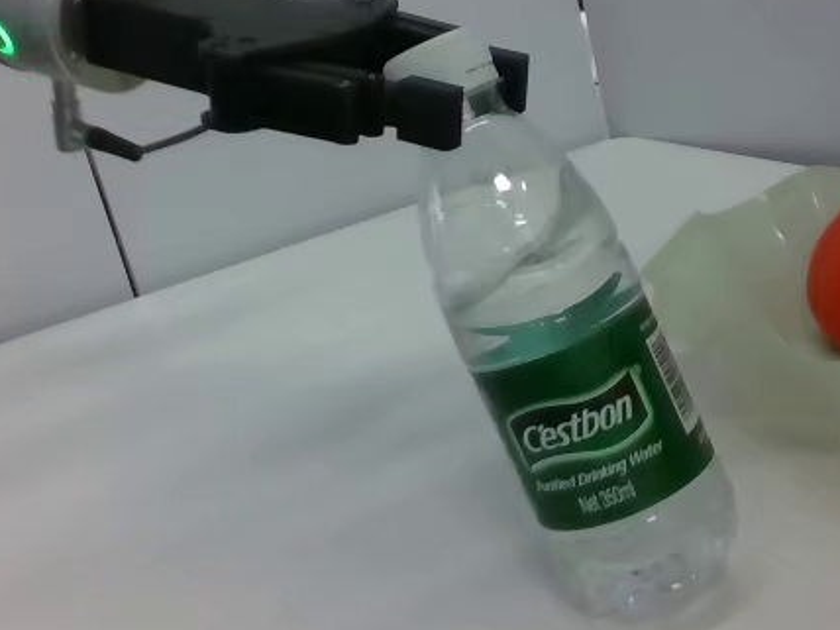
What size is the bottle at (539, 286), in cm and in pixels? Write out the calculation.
Real size ≈ 19.3 cm
Edges: (436, 40), (676, 612)
Size in pixels = sqrt((676 - 436)^2 + (612 - 40)^2) = 620 px
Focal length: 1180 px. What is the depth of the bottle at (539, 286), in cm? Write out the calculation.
Depth = focal length * real size / size in pixels = 1180 * 19.3 / 620 = 36.7 cm
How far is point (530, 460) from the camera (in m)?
0.37
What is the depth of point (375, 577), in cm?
43.2
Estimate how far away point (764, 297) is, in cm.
52.9
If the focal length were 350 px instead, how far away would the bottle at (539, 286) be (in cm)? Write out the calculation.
Depth = focal length * real size / size in pixels = 350 * 19.3 / 620 = 10.9 cm
